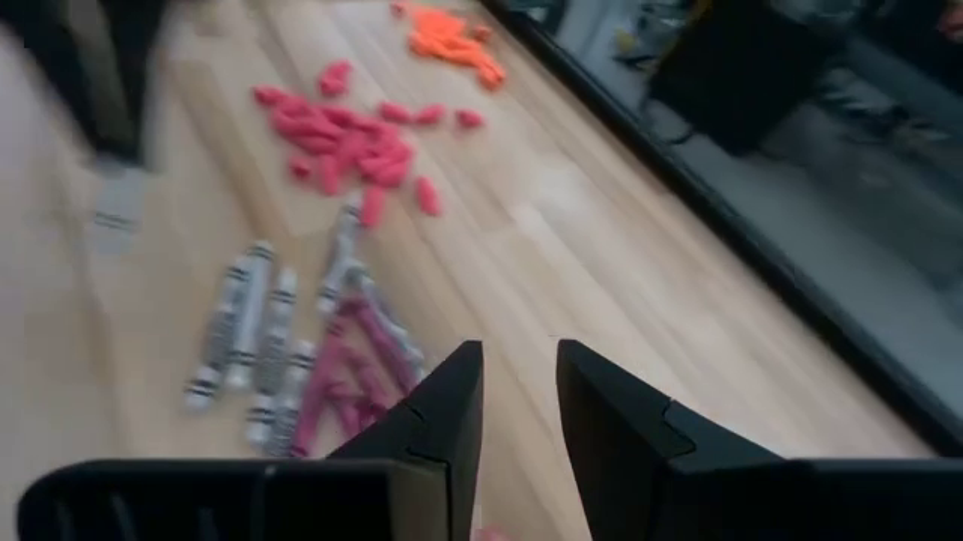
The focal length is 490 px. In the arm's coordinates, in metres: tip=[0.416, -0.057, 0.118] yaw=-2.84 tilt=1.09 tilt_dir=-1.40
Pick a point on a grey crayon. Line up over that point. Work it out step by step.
Grey crayon: pixel (205, 382)
Going straight down, the gripper lands at: (427, 513)
Offset right in the image ≈ -0.101 m
Offset up in the image ≈ 0.042 m
Image right, in the arm's axes = (cos(yaw), sin(yaw)) = (cos(-2.84), sin(-2.84)) = (-0.955, -0.297)
Image up, in the arm's axes = (-sin(yaw), cos(yaw)) = (0.297, -0.955)
Move = offset right × image right + offset up × image up = -0.101 × (-0.955, -0.297) + 0.042 × (0.297, -0.955) = (0.109, -0.010) m
Target = tip + move = (0.416, -0.057) + (0.109, -0.010) = (0.525, -0.067) m
Distance to move = √(0.109² + (-0.010)²) = 0.109 m
Lined up to begin with (within 0.02 m)? 0.109 ≥ 0.02, so no
